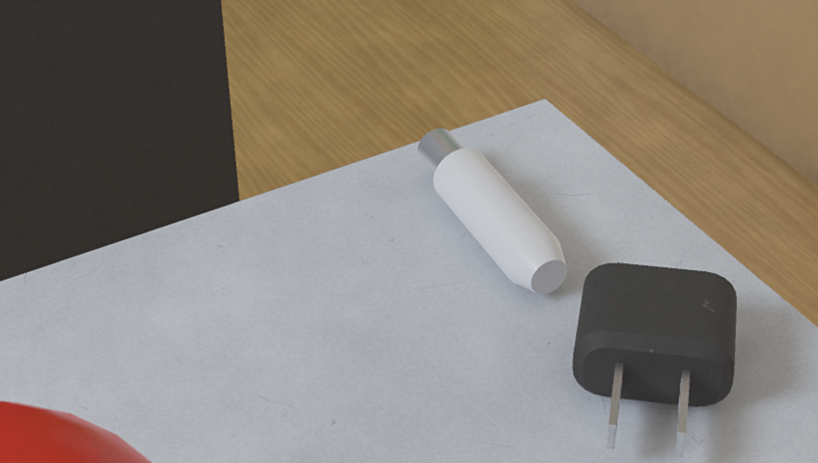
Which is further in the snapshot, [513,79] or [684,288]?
[513,79]

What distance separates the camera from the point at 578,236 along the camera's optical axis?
372mm

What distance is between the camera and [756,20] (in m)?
1.588

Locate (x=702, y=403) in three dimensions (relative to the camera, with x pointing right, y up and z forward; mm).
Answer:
(57, -33, 324)

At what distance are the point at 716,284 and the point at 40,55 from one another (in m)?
0.351

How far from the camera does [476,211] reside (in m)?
0.363

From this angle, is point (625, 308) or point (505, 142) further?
point (505, 142)

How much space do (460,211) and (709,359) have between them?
74 millimetres

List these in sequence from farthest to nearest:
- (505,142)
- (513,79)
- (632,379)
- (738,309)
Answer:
(513,79) → (505,142) → (738,309) → (632,379)

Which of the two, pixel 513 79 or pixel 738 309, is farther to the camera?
pixel 513 79

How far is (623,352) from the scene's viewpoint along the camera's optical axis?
320mm

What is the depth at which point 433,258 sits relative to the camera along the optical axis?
14.44 inches

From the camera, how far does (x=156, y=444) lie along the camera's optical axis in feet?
1.056

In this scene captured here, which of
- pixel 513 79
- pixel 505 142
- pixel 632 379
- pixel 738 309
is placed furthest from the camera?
pixel 513 79

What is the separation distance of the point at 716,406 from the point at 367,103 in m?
1.402

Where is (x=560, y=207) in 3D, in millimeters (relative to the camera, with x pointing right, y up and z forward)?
(35, 5, 381)

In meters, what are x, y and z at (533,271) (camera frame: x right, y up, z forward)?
(0.026, -0.008, 0.348)

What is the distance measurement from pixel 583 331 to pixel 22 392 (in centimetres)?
11.2

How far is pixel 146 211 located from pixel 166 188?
13 millimetres

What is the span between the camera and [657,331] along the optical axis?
0.320 metres

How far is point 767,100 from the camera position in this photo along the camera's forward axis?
1613mm

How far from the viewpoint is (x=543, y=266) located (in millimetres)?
348

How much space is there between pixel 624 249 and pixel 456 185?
4.0 cm
